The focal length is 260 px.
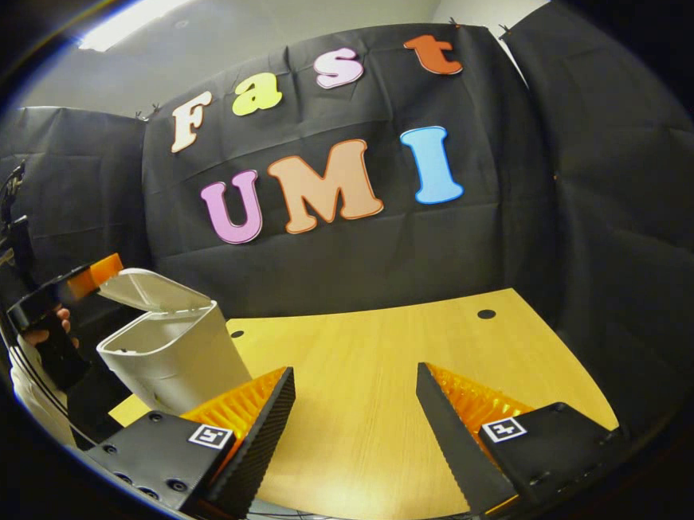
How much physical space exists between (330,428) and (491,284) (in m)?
0.693

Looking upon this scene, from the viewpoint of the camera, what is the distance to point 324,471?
26.1cm

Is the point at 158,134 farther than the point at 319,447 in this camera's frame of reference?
Yes

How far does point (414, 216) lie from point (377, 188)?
0.149 m

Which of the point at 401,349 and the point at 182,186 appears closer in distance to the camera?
the point at 401,349

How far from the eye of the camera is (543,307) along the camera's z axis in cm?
74.8

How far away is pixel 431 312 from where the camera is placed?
0.747 meters

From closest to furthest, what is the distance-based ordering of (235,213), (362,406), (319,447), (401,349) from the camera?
(319,447) < (362,406) < (401,349) < (235,213)

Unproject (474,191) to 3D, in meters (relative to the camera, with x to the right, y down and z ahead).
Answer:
(0.386, -0.243, 0.713)

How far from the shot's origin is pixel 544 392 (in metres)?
0.310

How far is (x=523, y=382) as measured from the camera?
358mm

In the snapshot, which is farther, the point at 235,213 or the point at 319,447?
the point at 235,213

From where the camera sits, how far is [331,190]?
80.7cm

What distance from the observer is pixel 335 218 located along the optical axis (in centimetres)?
82.7

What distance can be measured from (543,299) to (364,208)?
733 mm

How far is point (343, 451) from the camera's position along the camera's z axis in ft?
0.992

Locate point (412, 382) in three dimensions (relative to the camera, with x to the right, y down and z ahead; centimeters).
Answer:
(13.0, 27.1, 45.4)

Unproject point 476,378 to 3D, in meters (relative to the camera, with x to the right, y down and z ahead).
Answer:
(0.252, 0.255, 0.416)

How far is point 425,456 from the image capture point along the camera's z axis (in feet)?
0.860

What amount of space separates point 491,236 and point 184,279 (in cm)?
125.8

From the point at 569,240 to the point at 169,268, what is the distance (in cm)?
165.2

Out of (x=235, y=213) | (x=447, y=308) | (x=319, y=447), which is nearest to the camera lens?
(x=319, y=447)

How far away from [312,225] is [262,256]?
234mm
